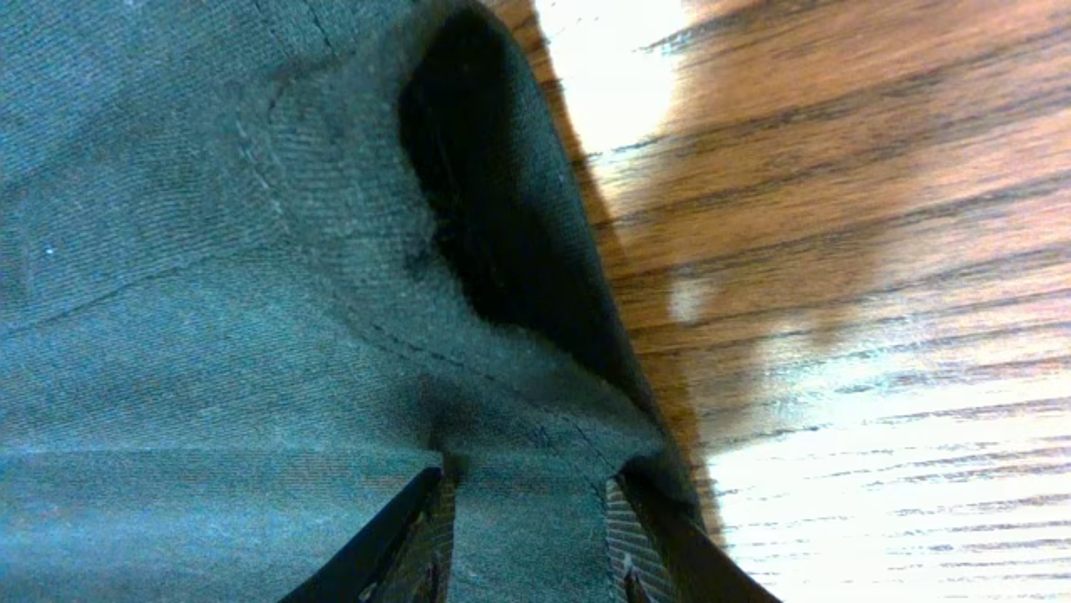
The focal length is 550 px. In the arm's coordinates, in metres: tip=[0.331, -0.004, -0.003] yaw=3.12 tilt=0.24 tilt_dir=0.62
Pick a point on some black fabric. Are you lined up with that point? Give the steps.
Black fabric: at (307, 307)
Where the gripper would land: (532, 487)
Offset right in the picture ≈ -0.038 m
Offset up in the picture ≈ 0.031 m
Picture right, in the arm's axes = (cos(yaw), sin(yaw)) = (cos(3.12), sin(3.12)) = (-1.000, 0.022)
Picture up, in the arm's axes = (-sin(yaw), cos(yaw)) = (-0.022, -1.000)
Move = offset right * picture right + offset up * picture up = -0.038 * (-1.000, 0.022) + 0.031 * (-0.022, -1.000) = (0.037, -0.032) m
Target = tip + move = (0.331, -0.004) + (0.037, -0.032) = (0.368, -0.036) m
Distance to move = sqrt(0.037^2 + (-0.032)^2) = 0.049 m
Lined up (within 0.02 m)? 0.049 >= 0.02, so no
